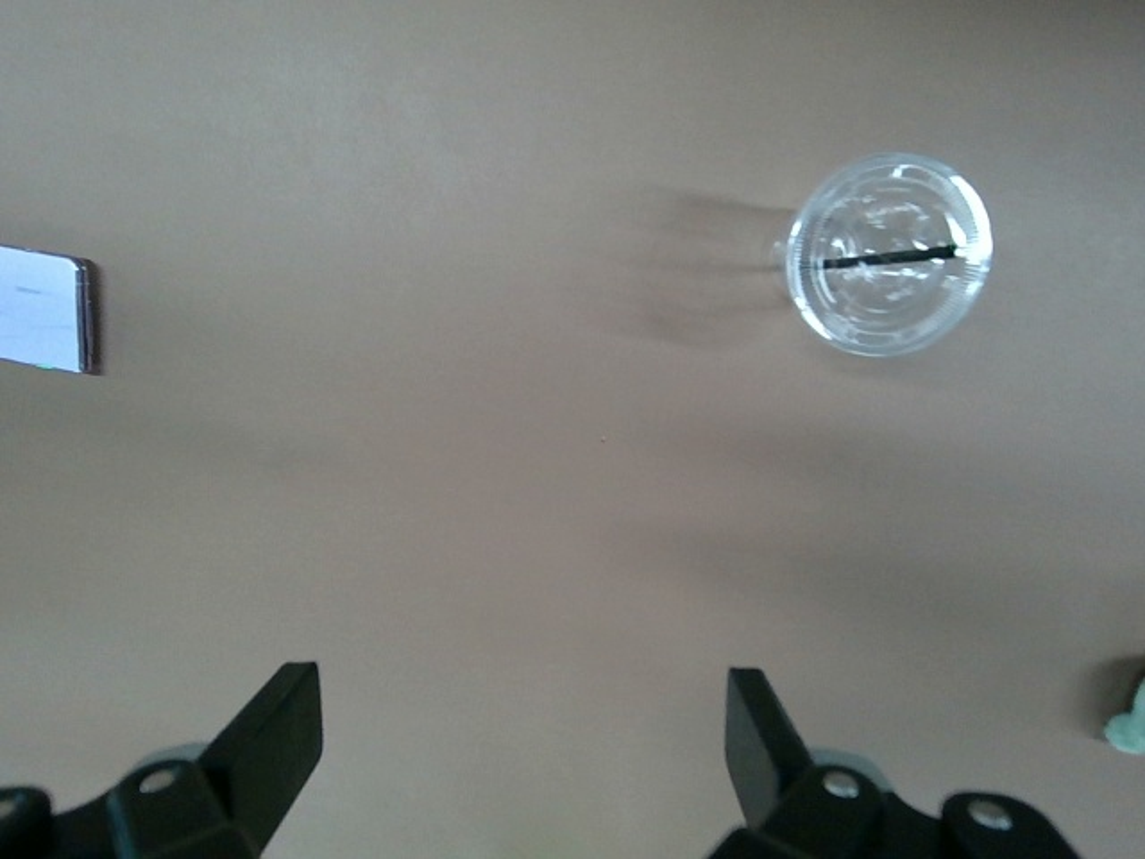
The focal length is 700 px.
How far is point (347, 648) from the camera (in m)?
0.58
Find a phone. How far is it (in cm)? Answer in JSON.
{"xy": [49, 331], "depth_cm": 51.6}
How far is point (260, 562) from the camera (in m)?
0.57
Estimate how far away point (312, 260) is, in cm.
50.5
